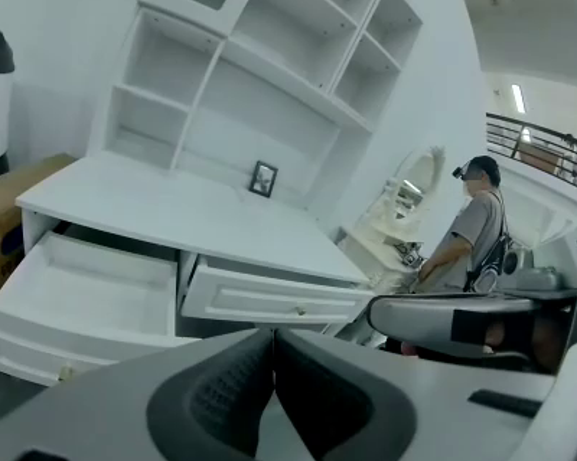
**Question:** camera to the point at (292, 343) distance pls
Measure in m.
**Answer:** 0.094

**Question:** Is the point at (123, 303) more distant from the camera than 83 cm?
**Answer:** no

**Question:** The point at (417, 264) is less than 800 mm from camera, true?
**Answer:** no

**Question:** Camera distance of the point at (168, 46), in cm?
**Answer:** 65.0

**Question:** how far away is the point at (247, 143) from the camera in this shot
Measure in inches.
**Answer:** 39.7

